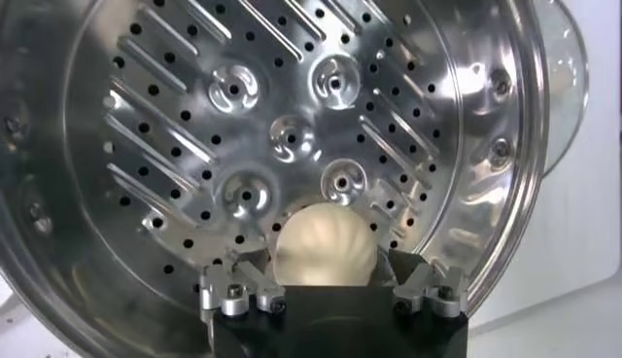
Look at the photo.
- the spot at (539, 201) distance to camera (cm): 49.7
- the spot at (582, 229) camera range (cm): 52.8
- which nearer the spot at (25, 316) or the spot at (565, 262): spot at (25, 316)
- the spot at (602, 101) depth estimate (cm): 50.7
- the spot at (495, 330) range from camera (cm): 47.7
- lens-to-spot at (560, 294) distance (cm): 52.8
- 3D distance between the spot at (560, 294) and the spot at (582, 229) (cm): 11.5
